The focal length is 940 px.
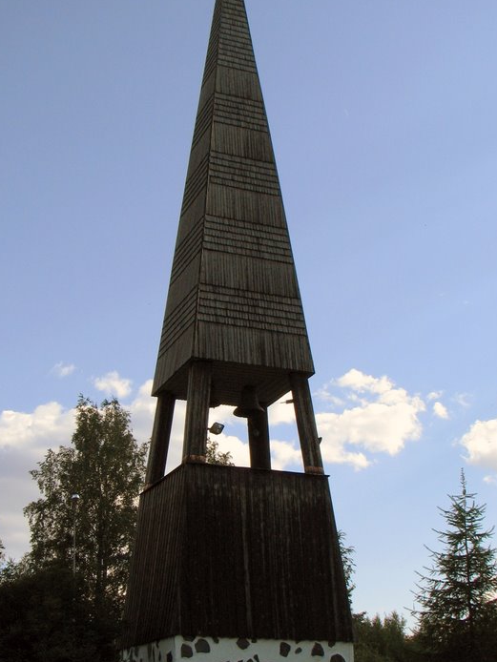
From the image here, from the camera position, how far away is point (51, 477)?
37880mm

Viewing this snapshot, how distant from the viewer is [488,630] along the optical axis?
27.1m

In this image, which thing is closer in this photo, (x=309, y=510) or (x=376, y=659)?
(x=309, y=510)

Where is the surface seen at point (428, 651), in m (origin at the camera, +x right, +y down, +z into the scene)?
(5.42, 9.64, 27.77)

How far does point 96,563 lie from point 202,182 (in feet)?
56.3

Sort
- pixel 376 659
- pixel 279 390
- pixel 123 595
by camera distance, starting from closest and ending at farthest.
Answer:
pixel 279 390 < pixel 123 595 < pixel 376 659

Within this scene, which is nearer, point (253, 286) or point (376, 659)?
point (253, 286)

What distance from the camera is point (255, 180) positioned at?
1035 inches

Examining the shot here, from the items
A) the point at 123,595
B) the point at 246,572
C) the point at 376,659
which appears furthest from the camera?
the point at 376,659

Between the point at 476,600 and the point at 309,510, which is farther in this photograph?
the point at 476,600

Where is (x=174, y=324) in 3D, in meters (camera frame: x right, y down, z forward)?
(-2.03, -0.17, 25.57)

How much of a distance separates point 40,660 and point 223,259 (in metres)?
10.8

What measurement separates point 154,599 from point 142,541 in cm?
260

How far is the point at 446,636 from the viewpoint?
90.2ft

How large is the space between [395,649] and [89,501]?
1153 inches

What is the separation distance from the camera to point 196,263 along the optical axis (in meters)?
24.6

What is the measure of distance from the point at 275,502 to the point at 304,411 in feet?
8.19

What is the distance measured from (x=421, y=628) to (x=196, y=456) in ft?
34.5

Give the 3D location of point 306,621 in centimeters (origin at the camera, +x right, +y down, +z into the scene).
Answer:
(137, 681, 2168)

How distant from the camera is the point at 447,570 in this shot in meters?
28.1

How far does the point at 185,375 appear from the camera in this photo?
966 inches

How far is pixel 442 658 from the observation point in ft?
89.7

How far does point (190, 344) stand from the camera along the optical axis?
76.8 feet
